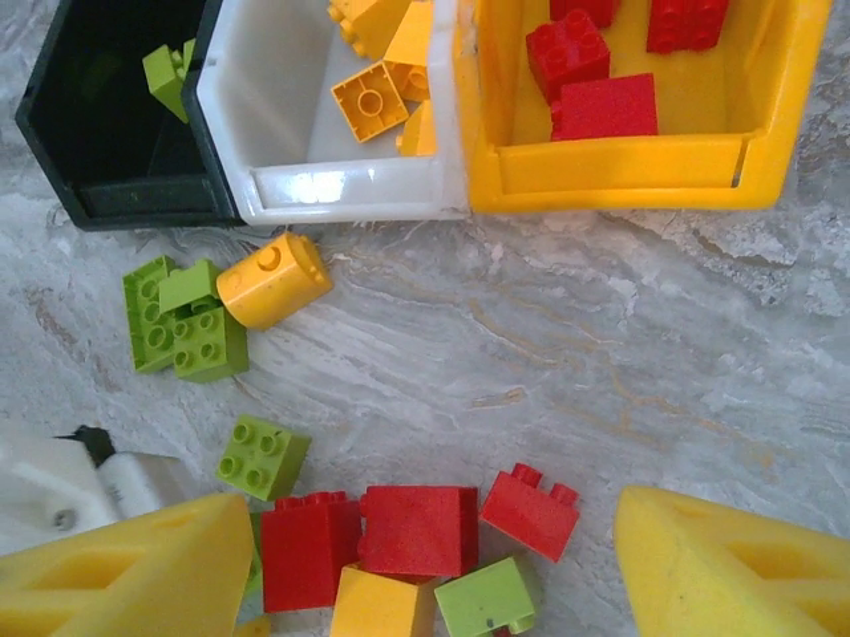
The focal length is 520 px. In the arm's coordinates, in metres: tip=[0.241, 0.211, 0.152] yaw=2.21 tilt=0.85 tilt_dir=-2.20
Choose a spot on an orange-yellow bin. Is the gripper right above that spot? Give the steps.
Orange-yellow bin: at (612, 173)
Going straight down, the gripper lands at: (526, 511)
Offset right in the image ~ 0.047 m
Offset up in the image ~ 0.125 m
Image right, in the arm's axes = (cos(yaw), sin(yaw)) = (cos(2.21), sin(2.21)) = (-0.597, 0.803)
Image up, in the arm's axes = (-sin(yaw), cos(yaw)) = (-0.803, -0.597)
Move = offset right * image right + offset up * image up = 0.047 * (-0.597, 0.803) + 0.125 * (-0.803, -0.597) = (-0.128, -0.037) m
Target = tip + move = (0.241, 0.211) + (-0.128, -0.037) = (0.113, 0.174) m
Length of the move = sqrt((-0.128)**2 + (-0.037)**2) = 0.133 m
Lined up (within 0.02 m)? 0.133 >= 0.02, so no
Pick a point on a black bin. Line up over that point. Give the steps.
Black bin: at (94, 106)
Going straight down, the gripper lands at: (526, 511)
Offset right in the image ~ -0.231 m
Offset up in the image ~ 0.230 m
Image right, in the arm's axes = (cos(yaw), sin(yaw)) = (cos(2.21), sin(2.21)) = (-0.597, 0.803)
Image up, in the arm's axes = (-sin(yaw), cos(yaw)) = (-0.803, -0.597)
Move = offset right * image right + offset up * image up = -0.231 * (-0.597, 0.803) + 0.230 * (-0.803, -0.597) = (-0.047, -0.323) m
Target = tip + move = (0.241, 0.211) + (-0.047, -0.323) = (0.194, -0.112) m
Length of the move = sqrt((-0.047)**2 + (-0.323)**2) = 0.326 m
Lined up already (within 0.02 m)? 0.326 >= 0.02, so no
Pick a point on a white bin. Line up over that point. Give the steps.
White bin: at (267, 120)
Going straight down, the gripper lands at: (526, 511)
Offset right in the image ~ -0.113 m
Offset up in the image ~ 0.193 m
Image right, in the arm's axes = (cos(yaw), sin(yaw)) = (cos(2.21), sin(2.21)) = (-0.597, 0.803)
Image up, in the arm's axes = (-sin(yaw), cos(yaw)) = (-0.803, -0.597)
Move = offset right * image right + offset up * image up = -0.113 * (-0.597, 0.803) + 0.193 * (-0.803, -0.597) = (-0.088, -0.206) m
Target = tip + move = (0.241, 0.211) + (-0.088, -0.206) = (0.153, 0.005) m
Length of the move = sqrt((-0.088)**2 + (-0.206)**2) = 0.224 m
Lined up already (within 0.02 m)? 0.224 >= 0.02, so no
